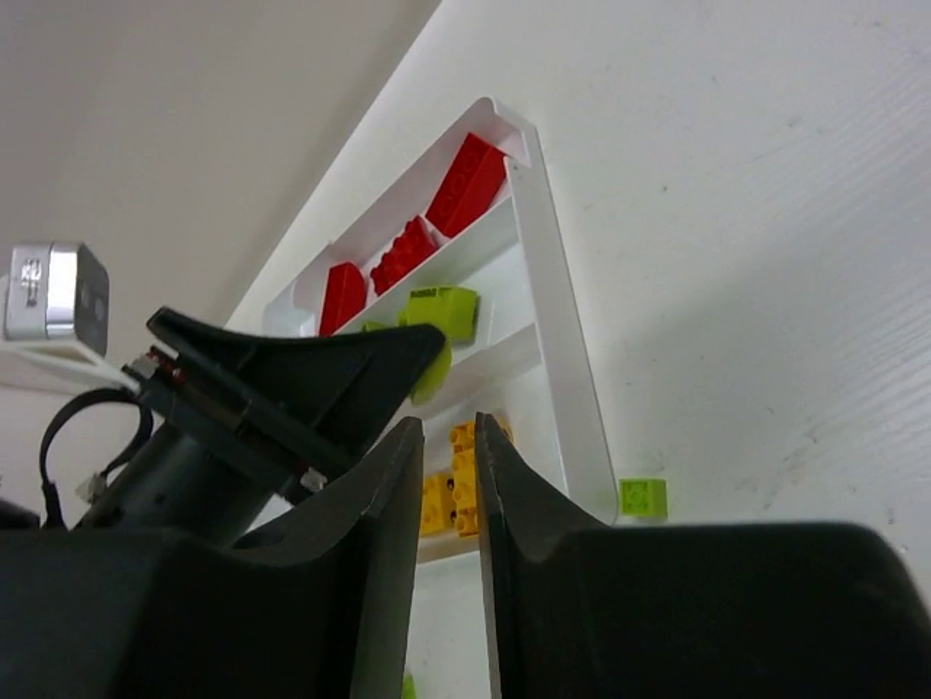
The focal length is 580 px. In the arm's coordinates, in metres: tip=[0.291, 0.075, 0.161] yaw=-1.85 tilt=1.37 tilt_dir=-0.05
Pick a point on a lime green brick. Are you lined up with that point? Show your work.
Lime green brick: at (642, 494)
Where the gripper would land, going straight down: (720, 482)
Gap right in the image ~ -0.030 m
Gap up in the image ~ -0.003 m
Image right, in the arm's axes = (cos(yaw), sin(yaw)) = (cos(-1.85), sin(-1.85)) = (-0.276, -0.961)
Image up, in the arm's axes = (-sin(yaw), cos(yaw)) = (0.961, -0.276)
Move = gap right * image right + gap up * image up = -0.030 * (-0.276, -0.961) + (-0.003) * (0.961, -0.276) = (0.005, 0.030) m
New position = tip + move = (0.291, 0.075) + (0.005, 0.030) = (0.296, 0.105) m
Distance to move = sqrt(0.005**2 + 0.030**2) = 0.030 m
Lined up (within 0.02 m)? 0.030 >= 0.02, so no
